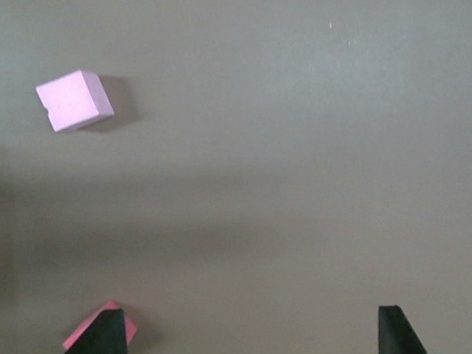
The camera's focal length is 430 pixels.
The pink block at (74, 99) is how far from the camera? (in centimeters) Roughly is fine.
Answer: 54 cm
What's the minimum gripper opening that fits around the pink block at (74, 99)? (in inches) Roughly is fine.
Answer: 3 in
